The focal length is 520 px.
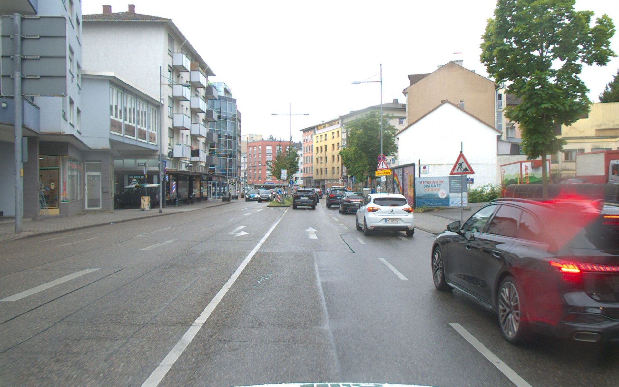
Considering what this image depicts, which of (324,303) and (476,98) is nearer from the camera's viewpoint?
(324,303)

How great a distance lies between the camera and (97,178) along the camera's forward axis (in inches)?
1397

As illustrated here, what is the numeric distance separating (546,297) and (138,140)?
40.6m

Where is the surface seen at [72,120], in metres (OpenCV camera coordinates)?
(-14.21, -3.92, 30.51)

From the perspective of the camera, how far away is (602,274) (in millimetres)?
4497

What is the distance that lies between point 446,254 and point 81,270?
22.3ft

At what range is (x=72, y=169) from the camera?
29.2 metres

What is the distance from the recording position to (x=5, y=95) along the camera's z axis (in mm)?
24404

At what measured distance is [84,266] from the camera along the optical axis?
1067 centimetres

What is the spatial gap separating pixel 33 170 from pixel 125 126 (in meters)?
14.7

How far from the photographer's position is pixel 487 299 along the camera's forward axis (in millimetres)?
6214

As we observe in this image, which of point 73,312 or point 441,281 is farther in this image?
point 441,281

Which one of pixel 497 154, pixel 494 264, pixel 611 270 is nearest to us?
pixel 611 270

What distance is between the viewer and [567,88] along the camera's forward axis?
11.7m

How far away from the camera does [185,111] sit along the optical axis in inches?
2189

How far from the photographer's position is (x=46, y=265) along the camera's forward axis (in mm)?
10900

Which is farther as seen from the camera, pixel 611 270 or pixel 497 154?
pixel 497 154

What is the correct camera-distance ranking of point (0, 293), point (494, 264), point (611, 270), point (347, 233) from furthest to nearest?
point (347, 233) → point (0, 293) → point (494, 264) → point (611, 270)

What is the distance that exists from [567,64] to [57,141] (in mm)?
23928

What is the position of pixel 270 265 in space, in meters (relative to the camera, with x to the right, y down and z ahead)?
(-0.90, 1.46, 10.57)

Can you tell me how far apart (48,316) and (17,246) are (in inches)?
454

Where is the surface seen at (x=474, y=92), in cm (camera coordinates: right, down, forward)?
(1907, -1117, 6225)

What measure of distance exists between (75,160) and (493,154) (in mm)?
40089
